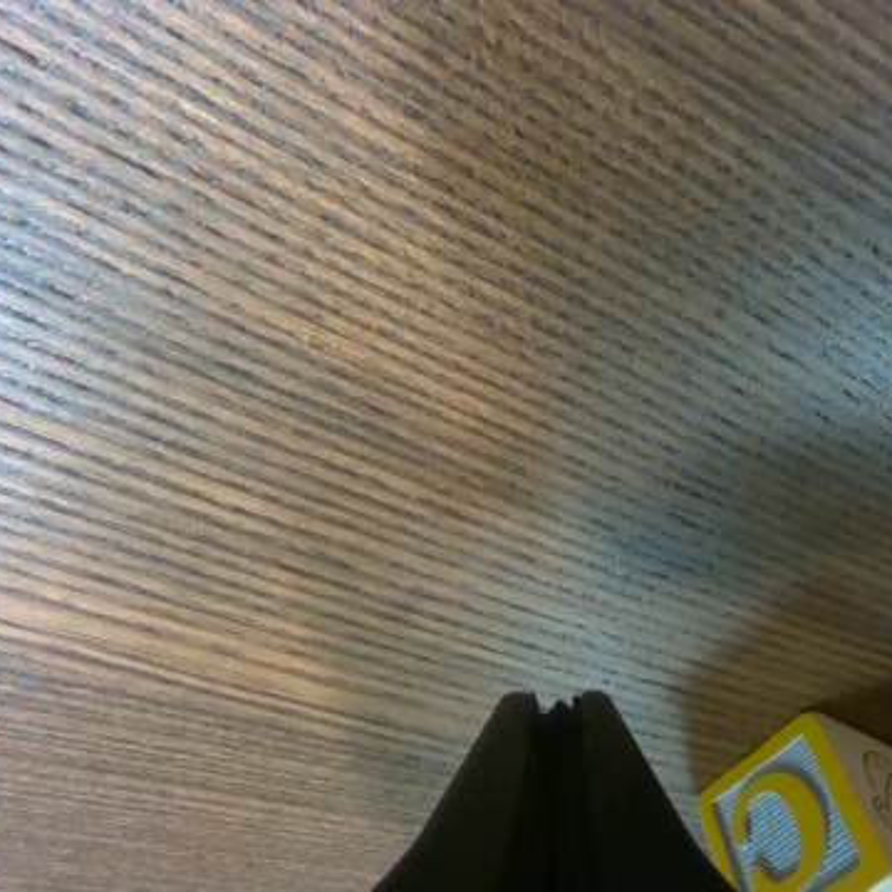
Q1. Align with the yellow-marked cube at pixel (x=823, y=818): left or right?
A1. right

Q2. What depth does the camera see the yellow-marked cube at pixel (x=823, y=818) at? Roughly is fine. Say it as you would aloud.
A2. five inches

